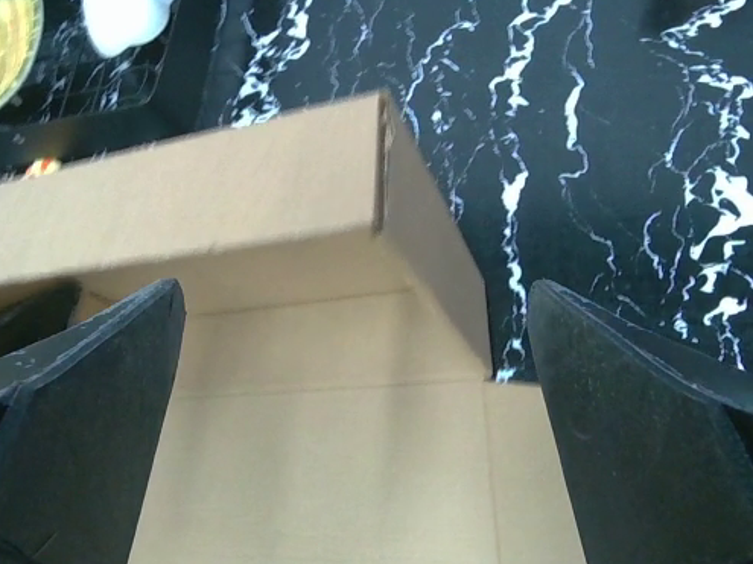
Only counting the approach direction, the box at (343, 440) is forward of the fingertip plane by 0.046 m.
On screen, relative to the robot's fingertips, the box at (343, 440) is lower.
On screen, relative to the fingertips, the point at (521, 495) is lower.
